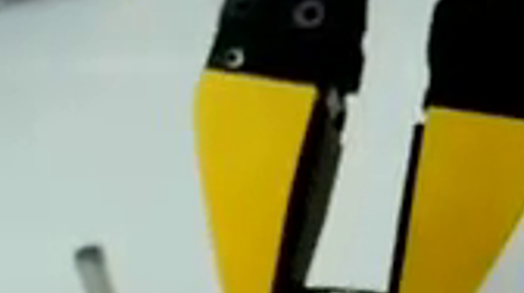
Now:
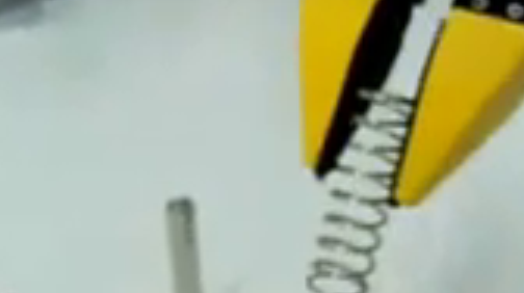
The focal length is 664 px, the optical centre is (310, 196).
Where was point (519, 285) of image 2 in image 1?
hidden
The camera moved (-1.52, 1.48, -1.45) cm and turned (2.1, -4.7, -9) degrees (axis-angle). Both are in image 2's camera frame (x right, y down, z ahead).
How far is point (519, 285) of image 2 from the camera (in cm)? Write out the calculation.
Same point in image 1: hidden, so can't triangulate
Depth by eye ≈ 30.6 cm
